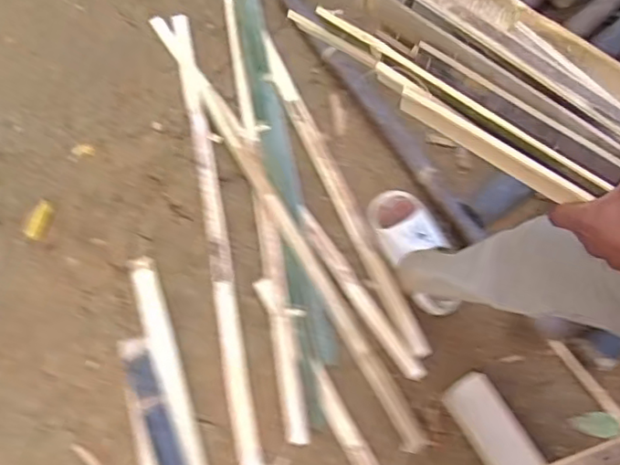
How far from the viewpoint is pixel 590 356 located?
3.680 ft

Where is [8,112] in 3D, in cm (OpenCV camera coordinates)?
(-68.9, -27.8, 151.6)

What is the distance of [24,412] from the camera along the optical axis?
1322mm

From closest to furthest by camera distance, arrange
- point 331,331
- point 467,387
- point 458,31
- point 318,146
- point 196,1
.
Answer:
point 458,31
point 467,387
point 331,331
point 318,146
point 196,1

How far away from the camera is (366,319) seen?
48.42 inches

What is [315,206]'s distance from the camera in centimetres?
131.9

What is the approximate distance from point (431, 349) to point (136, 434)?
61.3 centimetres

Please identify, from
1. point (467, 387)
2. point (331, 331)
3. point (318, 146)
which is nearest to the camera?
point (467, 387)

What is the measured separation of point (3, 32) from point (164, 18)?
0.393 m

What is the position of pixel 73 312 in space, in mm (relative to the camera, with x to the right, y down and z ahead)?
(-495, 172, 1367)

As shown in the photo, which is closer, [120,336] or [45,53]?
[120,336]

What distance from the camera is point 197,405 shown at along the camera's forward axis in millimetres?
1256

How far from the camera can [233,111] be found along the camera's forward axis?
4.577 ft

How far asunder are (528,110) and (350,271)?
844 millimetres

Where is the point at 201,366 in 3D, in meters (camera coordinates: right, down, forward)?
(-0.217, 0.277, 1.278)

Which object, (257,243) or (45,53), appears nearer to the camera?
(257,243)

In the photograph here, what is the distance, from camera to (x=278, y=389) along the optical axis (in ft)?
3.984

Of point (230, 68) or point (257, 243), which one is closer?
point (257, 243)

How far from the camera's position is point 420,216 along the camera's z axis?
3.672ft

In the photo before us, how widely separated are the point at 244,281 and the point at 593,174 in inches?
37.74

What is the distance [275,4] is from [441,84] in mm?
1149

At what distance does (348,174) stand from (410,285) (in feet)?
1.211

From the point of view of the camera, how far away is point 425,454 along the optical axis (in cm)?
117.0
